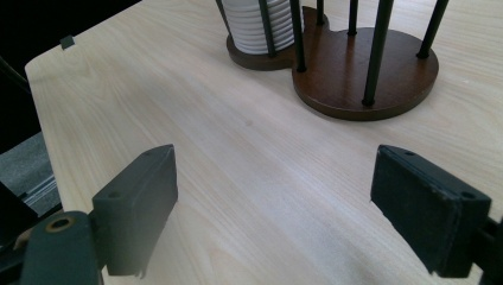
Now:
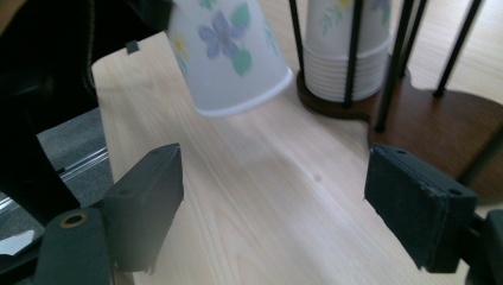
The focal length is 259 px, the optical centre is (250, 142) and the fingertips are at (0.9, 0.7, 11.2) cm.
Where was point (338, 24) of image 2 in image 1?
out of view
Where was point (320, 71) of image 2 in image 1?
[240, 25]
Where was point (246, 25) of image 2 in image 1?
out of view
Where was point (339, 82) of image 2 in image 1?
[259, 33]
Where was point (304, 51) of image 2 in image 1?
[224, 10]
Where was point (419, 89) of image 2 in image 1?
[335, 32]
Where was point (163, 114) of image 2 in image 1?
[100, 97]
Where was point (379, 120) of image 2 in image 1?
[298, 60]
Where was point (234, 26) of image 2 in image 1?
out of view
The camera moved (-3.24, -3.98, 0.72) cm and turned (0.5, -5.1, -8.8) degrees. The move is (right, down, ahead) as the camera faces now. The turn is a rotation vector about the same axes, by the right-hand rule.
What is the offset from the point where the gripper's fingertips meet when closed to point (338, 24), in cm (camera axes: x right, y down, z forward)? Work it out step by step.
Match in image 1: out of view, so can't triangulate
Depth ≈ 18.7 cm
Right of the camera = (x - centre x) · depth / focal length = (338 - 250) · 18.7 / 259 = 6.4 cm
Down from the camera = (y - centre y) · depth / focal length = (24 - 142) · 18.7 / 259 = -8.5 cm
Offset = (right, down, depth) - fingertips = (6.4, -8.5, 18.7) - (0.9, 0.7, 11.2) = (5.5, -9.2, 7.5) cm
Would closing now pinch that exact spot? no
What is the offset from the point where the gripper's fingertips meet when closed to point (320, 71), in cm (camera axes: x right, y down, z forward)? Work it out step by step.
Match in image 1: (240, 25)
Lens distortion: small
Without the rotation = (240, 25) rotated by (-0.5, 5.1, 8.8) degrees = (281, 29)
Shift in y = 29 - 71 = -42 px
Pixels from centre = 29 - 142 = -113 px
Depth = (focal length · move down - pixels from centre · move ahead) / shift = (259 · (-3.98) - (-113) · 0.72) / (-42) = (-1030.82 - (-81.36)) / (-42) = -949.46 / (-42) = 22.6 cm
Right of the camera = (x - centre x) · depth / focal length = (320 - 250) · 22.6 / 259 = 6.1 cm
Down from the camera = (y - centre y) · depth / focal length = (71 - 142) · 22.6 / 259 = -6.2 cm
Offset = (right, down, depth) - fingertips = (6.1, -6.2, 22.6) - (0.9, 0.7, 11.2) = (5.2, -6.9, 11.4) cm
Would closing now pinch that exact spot? no
